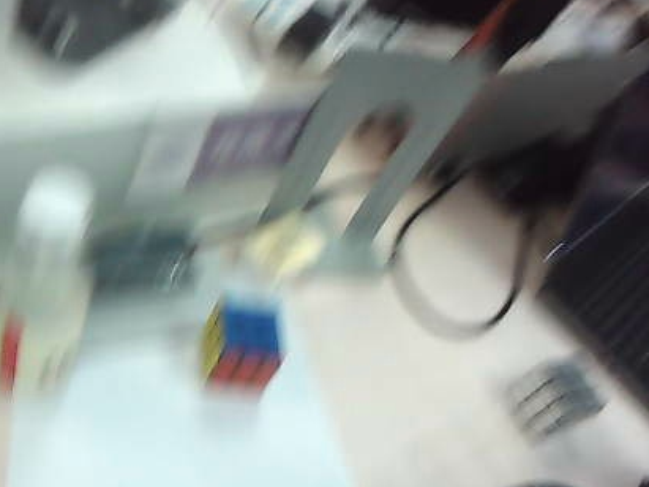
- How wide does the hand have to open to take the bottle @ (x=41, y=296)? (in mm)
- Approximately 61 millimetres.
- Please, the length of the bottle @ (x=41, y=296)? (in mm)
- around 178 millimetres
